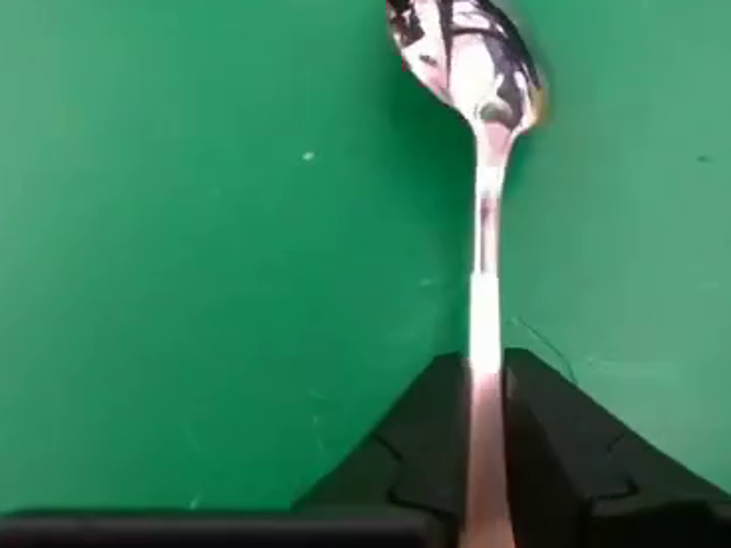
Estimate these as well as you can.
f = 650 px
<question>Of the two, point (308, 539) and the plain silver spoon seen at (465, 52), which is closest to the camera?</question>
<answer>point (308, 539)</answer>
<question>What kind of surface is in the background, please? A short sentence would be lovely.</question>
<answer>It is a plain green surface with a few small marks and scratches.</answer>
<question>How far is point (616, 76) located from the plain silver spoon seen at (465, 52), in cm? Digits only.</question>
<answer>4.1</answer>
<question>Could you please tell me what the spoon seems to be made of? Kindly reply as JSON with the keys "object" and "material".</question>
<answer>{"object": "spoon", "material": "metal"}</answer>
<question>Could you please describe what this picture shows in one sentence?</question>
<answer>A shiny silver spoon is held by its handle between the black fingers of a gripper, above a green surface.</answer>
